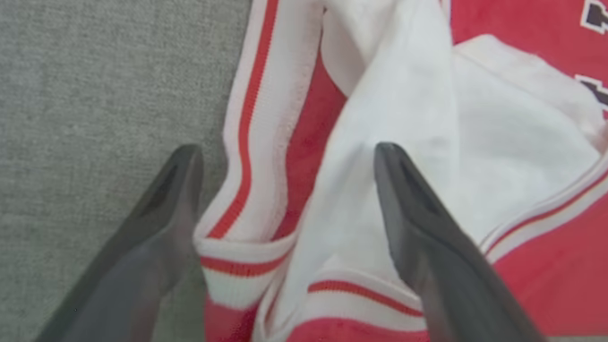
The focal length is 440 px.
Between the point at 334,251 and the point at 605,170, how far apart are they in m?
0.096

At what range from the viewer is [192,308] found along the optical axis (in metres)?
0.131

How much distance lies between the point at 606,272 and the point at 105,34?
0.644 ft

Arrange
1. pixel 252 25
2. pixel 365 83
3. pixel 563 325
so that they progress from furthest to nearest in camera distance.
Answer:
pixel 563 325 > pixel 252 25 > pixel 365 83

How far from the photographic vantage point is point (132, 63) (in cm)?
11.8

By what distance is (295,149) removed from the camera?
131 millimetres

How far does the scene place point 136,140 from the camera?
12.0 cm

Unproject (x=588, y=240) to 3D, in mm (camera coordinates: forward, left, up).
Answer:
(172, -106, -25)

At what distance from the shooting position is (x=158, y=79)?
121 millimetres

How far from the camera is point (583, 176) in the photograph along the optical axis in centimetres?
14.5

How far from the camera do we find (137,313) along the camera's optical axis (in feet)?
0.229

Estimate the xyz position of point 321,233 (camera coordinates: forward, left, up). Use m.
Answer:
(0.113, -0.004, -0.015)

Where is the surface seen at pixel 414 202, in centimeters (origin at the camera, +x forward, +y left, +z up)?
(8.8, -2.1, -0.6)

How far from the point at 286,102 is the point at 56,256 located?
0.078 metres

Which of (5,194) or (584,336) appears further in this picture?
(584,336)

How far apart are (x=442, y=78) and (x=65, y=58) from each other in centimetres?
10.1

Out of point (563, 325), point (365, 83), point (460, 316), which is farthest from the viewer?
point (563, 325)

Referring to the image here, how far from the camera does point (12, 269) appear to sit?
113 mm

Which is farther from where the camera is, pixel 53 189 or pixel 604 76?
pixel 604 76

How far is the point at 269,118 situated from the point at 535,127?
7.8cm

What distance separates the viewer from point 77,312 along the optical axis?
0.063 metres

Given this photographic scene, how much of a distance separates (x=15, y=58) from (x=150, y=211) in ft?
0.219
